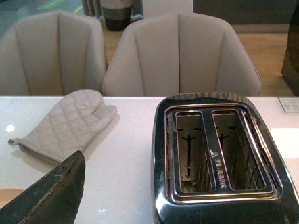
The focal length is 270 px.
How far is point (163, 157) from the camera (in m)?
0.32
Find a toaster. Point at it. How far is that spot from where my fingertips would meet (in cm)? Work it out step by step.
Where the fingertips would meet: at (194, 162), depth ≈ 10.0 cm
Toaster: at (224, 167), depth ≈ 30.7 cm
Ahead = object depth − fingertip depth = 30.7 − 10.0 = 20.7 cm
Right of the fingertips ≈ 5.0 cm
Down from the fingertips ≈ 5.3 cm
Straight-line distance = √(ahead² + right² + down²) = √(20.7² + 5.0² + 5.3²) = 21.9 cm
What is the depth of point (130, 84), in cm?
87.0
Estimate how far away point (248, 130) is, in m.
0.37
